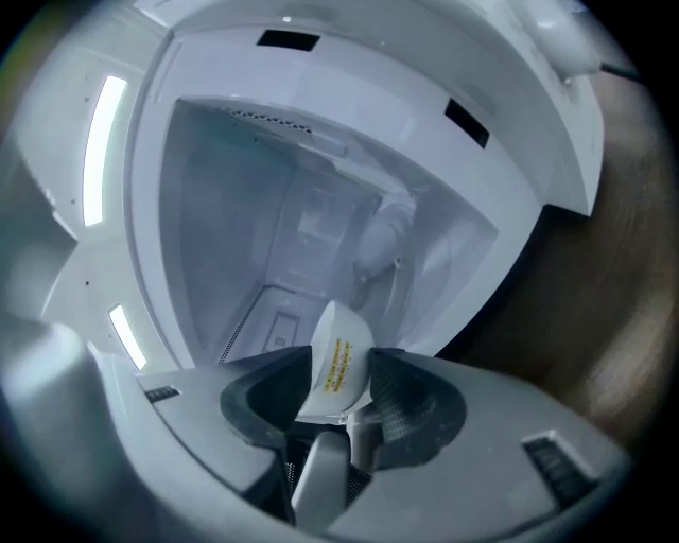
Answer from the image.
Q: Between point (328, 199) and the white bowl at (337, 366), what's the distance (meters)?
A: About 0.294 meters apart.
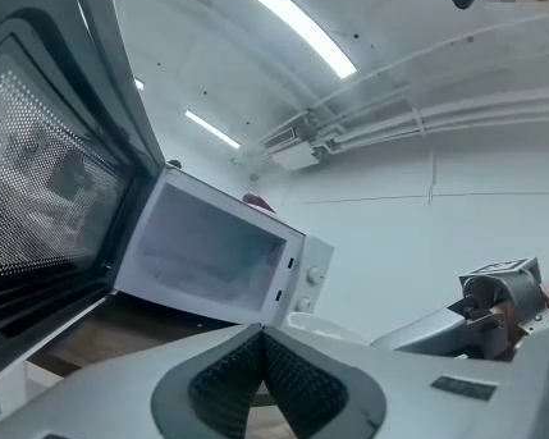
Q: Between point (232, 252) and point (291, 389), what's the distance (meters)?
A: About 0.354 meters apart.
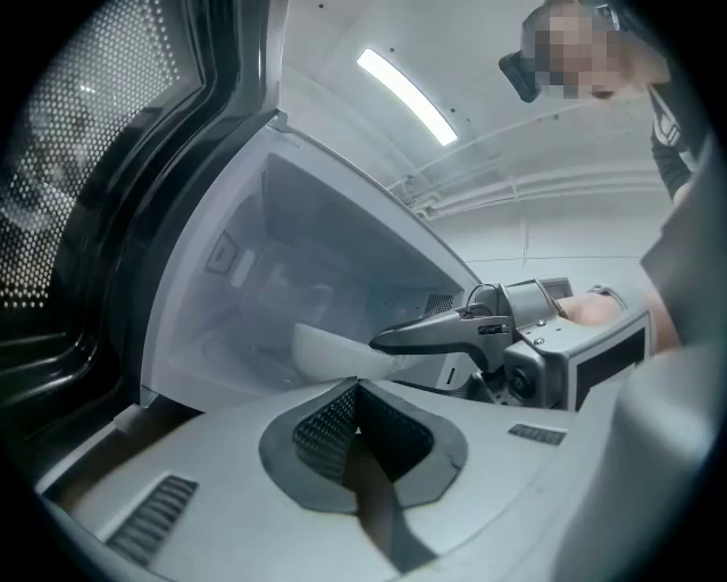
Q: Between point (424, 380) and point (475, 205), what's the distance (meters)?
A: About 2.572 meters apart.
